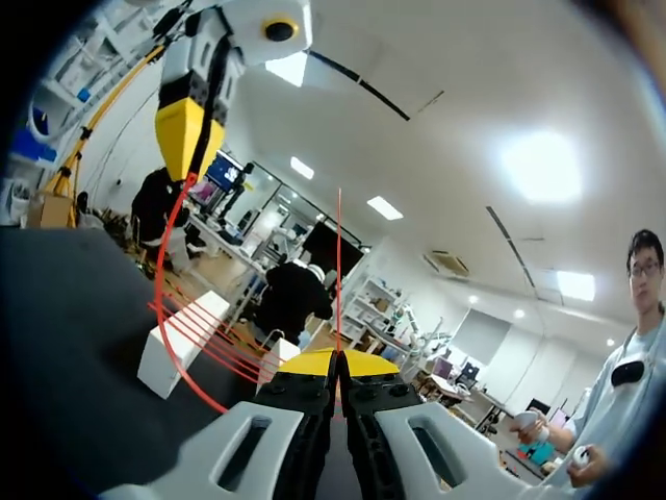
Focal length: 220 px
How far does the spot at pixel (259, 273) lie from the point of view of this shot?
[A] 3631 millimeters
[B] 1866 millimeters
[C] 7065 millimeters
[B] 1866 millimeters
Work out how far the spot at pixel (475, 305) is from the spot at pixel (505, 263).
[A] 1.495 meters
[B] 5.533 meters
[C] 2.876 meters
[C] 2.876 meters
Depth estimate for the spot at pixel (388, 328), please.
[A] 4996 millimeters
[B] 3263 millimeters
[A] 4996 millimeters
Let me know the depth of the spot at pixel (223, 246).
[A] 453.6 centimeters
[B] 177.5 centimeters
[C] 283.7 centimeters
[B] 177.5 centimeters
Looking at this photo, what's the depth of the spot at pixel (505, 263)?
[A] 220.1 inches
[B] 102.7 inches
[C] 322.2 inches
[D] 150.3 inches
[B] 102.7 inches
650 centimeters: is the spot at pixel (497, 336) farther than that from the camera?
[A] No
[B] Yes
[A] No
